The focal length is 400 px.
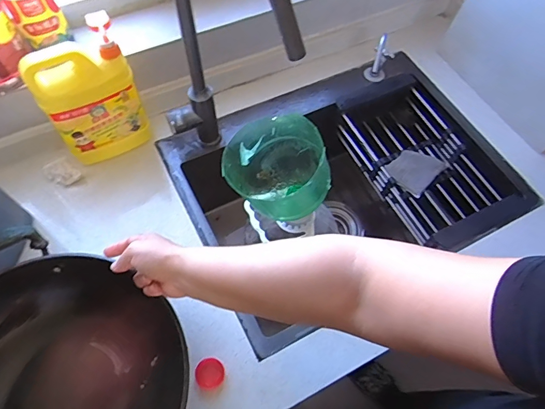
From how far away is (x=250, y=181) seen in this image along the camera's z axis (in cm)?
51.5

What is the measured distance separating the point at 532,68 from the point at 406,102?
241mm

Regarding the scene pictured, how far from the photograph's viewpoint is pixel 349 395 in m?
1.329

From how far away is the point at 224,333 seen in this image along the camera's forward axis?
60.9cm

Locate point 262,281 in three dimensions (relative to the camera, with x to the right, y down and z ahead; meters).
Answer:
(-0.010, 0.072, 0.377)

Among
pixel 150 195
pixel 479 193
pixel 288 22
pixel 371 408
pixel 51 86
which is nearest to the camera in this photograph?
pixel 288 22

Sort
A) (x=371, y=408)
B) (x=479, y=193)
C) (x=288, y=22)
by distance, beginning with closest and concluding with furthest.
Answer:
(x=288, y=22) → (x=479, y=193) → (x=371, y=408)

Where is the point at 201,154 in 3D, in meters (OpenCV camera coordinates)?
(-0.137, -0.097, 0.775)

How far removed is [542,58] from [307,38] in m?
0.445

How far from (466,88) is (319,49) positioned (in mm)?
318

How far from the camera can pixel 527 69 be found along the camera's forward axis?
762 mm

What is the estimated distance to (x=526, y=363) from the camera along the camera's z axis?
0.790 ft

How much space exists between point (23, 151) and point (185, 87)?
327 mm

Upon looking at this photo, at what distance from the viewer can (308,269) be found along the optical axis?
360mm

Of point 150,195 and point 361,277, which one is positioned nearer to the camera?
point 361,277

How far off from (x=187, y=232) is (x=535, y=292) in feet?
1.760

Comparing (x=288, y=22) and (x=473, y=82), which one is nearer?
(x=288, y=22)

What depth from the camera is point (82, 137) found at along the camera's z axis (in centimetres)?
67.2

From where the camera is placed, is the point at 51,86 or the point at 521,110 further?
the point at 521,110

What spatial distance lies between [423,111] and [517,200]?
0.886 ft

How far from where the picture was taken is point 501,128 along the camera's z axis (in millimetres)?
807

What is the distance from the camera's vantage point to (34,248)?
1.974ft

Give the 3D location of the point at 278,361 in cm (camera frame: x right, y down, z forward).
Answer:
(0.9, 23.0, 59.5)
